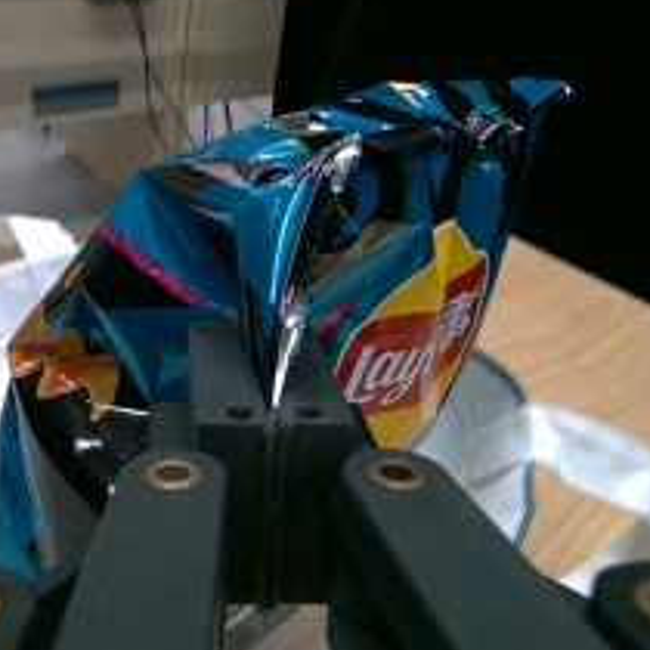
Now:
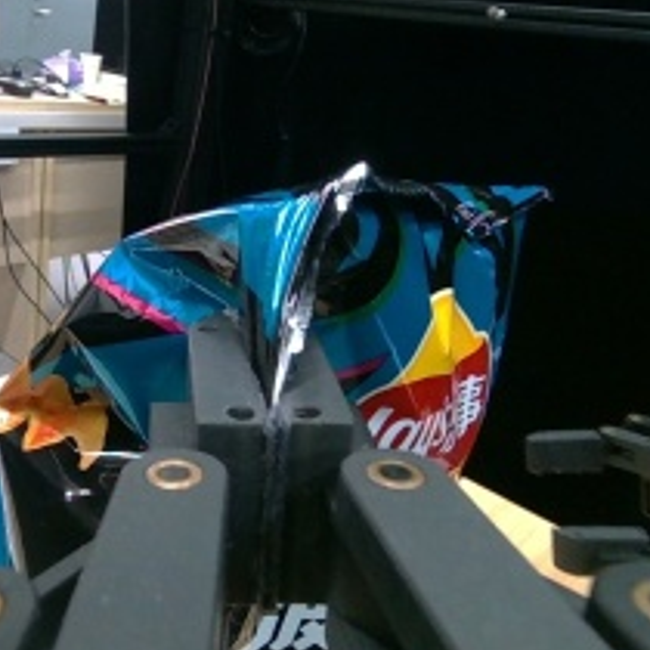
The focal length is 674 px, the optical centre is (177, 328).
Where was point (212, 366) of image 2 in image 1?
moved
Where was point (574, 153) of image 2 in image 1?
out of view
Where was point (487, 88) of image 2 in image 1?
out of view
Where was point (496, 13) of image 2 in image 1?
out of view
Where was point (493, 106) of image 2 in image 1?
out of view
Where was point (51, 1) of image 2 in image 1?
out of view
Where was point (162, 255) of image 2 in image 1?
moved
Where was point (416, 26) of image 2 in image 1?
out of view
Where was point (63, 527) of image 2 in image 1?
moved
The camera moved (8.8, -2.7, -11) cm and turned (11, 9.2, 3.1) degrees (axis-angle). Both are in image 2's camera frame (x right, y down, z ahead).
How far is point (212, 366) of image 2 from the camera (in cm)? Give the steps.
Same point in image 1: it moved, so can't triangulate
Depth by eye ~ 9.6 cm
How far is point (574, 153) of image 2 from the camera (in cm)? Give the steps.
Same point in image 1: out of view, so can't triangulate
Depth by eye ~ 108.3 cm
